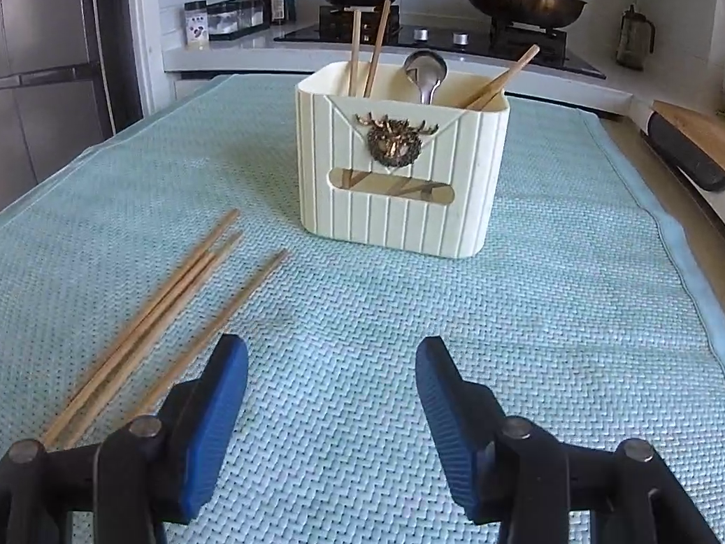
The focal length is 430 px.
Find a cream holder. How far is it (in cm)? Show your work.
Location: (401, 159)
Endpoints: (298, 146), (498, 170)
Apparent span = √((498 − 298)² + (170 − 146)²) = 201 px
Physical span ≈ 15.2 cm
Depth = focal length × physical span ÷ apparent span = 430 × 15.2 ÷ 201 = 32.5 cm
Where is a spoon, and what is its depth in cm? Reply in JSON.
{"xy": [424, 73], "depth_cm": 37.2}
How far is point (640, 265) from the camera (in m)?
0.323
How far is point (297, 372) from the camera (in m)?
0.244
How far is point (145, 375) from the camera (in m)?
0.240
